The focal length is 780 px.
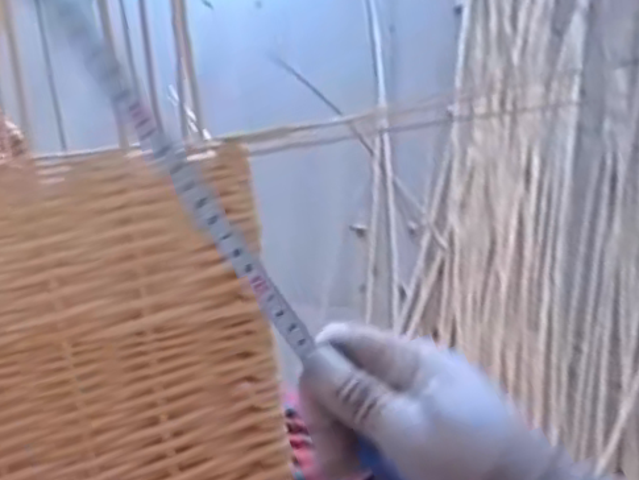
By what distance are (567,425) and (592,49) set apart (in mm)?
598

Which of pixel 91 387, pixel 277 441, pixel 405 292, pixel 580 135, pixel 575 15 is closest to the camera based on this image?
pixel 91 387

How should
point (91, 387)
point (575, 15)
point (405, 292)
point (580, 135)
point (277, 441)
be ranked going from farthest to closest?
point (575, 15)
point (580, 135)
point (405, 292)
point (277, 441)
point (91, 387)

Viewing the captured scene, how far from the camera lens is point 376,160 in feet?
3.69

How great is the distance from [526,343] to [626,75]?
0.48m

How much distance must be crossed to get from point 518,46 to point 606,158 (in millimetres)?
208

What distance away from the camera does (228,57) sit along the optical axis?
1.15 m

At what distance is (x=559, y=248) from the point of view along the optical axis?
1092mm

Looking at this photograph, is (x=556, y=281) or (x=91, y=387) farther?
(x=556, y=281)

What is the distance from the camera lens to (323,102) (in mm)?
1149

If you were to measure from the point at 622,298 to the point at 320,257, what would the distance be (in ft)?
1.27

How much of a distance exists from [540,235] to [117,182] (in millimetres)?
748

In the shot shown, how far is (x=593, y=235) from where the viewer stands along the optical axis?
3.665ft

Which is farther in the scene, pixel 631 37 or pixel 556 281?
pixel 631 37

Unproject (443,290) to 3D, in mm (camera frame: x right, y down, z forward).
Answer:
(152, 67, 1038)

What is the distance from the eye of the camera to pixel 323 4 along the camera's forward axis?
1.27 metres

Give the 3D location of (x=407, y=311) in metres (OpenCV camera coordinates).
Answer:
(0.108, 0.094, 1.026)

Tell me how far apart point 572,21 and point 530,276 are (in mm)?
471

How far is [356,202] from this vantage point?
109.2 cm

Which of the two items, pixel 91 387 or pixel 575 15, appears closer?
pixel 91 387

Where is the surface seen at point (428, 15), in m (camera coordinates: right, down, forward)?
(0.155, -0.333, 1.266)

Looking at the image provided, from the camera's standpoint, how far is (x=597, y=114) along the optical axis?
1.22 m

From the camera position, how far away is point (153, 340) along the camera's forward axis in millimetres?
475
